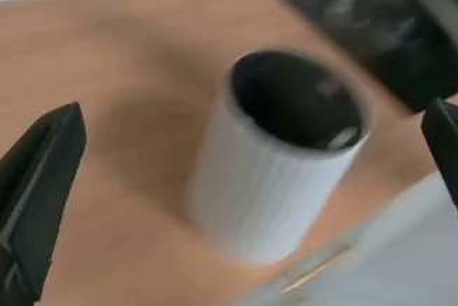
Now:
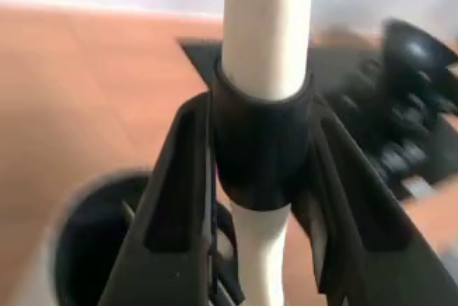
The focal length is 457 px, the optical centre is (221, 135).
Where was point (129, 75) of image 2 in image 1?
[231, 14]
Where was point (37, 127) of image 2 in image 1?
[175, 64]
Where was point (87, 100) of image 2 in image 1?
[205, 39]
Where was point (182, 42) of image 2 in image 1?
out of view
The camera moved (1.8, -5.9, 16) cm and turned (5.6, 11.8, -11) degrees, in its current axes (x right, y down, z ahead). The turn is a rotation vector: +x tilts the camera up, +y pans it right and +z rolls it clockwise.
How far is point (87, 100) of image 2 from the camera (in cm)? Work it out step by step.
In image 1: (205, 39)
Lens distortion: small
With the camera's turn undone = (205, 39) rotated by (-5.6, -11.8, 11) degrees = (125, 73)
Shift in x = 125 - 87 = 38 px
Pixels from centre = 125 - 221 = -96 px
Depth = (focal length * move right - pixels from centre * move ahead) / shift = (457 * 1.8 - (-96) * 16) / 38 = (822.6 - (-1536)) / 38 = 2358.6 / 38 = 62.1 cm
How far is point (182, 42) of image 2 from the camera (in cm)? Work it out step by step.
In image 1: out of view, so can't triangulate
Depth by eye ~ 84.0 cm
